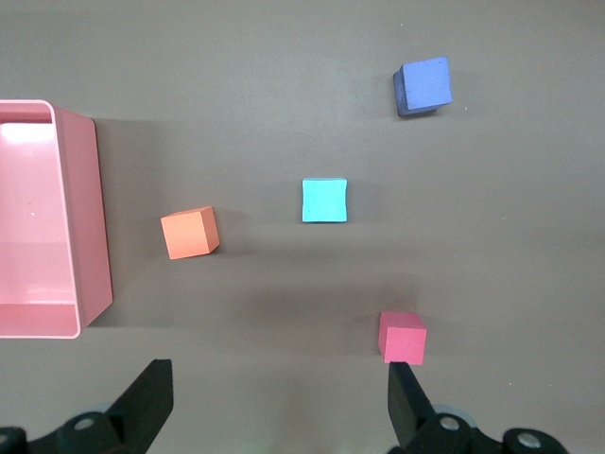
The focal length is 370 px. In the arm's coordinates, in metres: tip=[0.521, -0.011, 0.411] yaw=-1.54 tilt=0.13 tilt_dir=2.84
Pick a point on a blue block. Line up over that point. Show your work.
Blue block: pixel (423, 90)
Where the gripper would land: (308, 223)
Offset right in the picture ≈ 0.153 m
Offset up in the picture ≈ 0.173 m
Picture right, in the arm's axes = (cos(yaw), sin(yaw)) = (cos(-1.54), sin(-1.54)) = (0.031, -1.000)
Picture up, in the arm's axes = (-sin(yaw), cos(yaw)) = (1.000, 0.031)
Move = offset right · picture right + offset up · picture up = 0.153 · (0.031, -1.000) + 0.173 · (1.000, 0.031) = (0.178, -0.148) m
Goal = tip + move = (0.521, -0.011) + (0.178, -0.148) = (0.699, -0.159) m
Length of the move = √(0.178² + (-0.148)²) = 0.231 m
Lined up before moving (within 0.02 m)? 0.231 ≥ 0.02, so no
